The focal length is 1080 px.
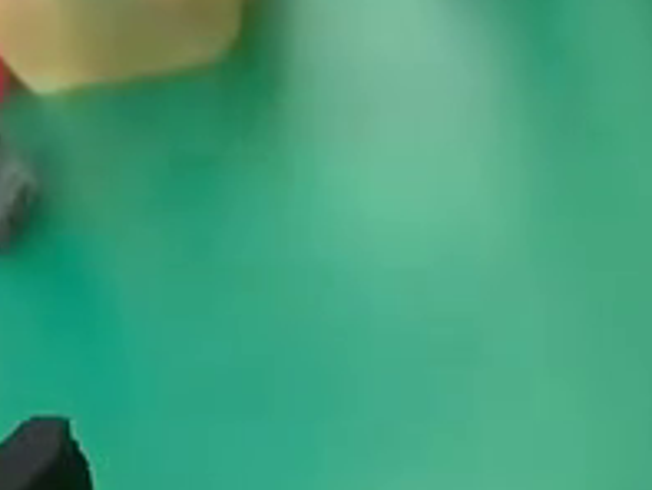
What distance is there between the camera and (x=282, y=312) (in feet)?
1.269

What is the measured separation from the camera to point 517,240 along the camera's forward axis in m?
0.375

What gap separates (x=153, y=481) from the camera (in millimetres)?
355

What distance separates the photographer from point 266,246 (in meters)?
0.411

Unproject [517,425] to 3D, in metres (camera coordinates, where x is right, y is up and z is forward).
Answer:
(0.059, -0.056, 0.327)

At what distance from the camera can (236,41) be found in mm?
508

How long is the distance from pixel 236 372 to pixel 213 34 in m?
0.184

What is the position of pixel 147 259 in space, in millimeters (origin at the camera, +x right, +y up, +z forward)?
(-71, -6, 428)

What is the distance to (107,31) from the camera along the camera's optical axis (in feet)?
1.605

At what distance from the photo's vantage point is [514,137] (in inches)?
16.13

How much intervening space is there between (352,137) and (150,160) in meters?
0.092

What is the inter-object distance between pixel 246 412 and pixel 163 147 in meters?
0.154

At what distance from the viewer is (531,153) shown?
402 mm

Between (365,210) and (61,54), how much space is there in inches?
7.19

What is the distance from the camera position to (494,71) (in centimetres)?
43.8

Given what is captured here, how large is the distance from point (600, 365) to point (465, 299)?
0.054 m

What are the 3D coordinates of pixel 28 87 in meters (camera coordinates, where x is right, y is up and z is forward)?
(-0.144, 0.076, 0.521)

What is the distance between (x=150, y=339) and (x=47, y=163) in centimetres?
13.2
